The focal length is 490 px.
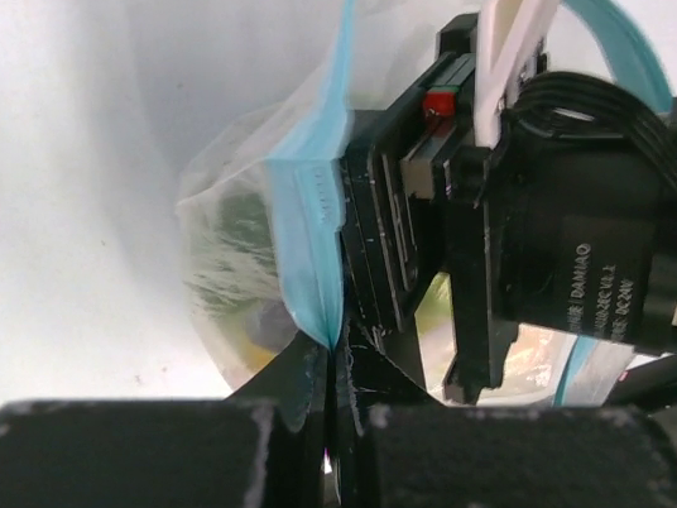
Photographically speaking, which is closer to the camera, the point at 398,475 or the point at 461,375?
the point at 398,475

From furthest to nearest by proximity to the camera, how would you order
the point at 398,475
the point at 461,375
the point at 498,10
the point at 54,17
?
the point at 54,17, the point at 461,375, the point at 498,10, the point at 398,475

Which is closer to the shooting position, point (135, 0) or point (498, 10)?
point (498, 10)

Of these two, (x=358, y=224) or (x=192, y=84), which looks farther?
(x=192, y=84)

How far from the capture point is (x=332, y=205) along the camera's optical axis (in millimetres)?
115

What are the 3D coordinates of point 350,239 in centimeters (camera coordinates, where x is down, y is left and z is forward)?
(-0.4, -0.3, 12.1)

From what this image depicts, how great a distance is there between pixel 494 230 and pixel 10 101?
0.241 m

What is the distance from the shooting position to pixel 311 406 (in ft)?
0.253

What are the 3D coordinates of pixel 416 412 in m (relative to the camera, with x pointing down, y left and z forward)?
(0.011, -0.005, 0.034)

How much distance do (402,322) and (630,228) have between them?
5.9 cm

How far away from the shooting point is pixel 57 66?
0.243 metres

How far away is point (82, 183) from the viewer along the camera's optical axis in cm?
25.5

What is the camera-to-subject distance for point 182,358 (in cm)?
28.4

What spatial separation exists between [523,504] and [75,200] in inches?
10.73

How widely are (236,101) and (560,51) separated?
20.7cm

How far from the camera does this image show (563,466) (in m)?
0.032

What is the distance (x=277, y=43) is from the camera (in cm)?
26.8

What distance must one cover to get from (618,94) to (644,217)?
0.096ft

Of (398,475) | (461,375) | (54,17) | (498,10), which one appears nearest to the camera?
(398,475)

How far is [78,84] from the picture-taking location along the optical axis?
24.6cm

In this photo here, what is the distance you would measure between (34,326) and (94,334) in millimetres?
29

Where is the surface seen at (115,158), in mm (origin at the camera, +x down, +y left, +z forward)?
(-50, 117, 257)

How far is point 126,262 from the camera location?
0.876 ft
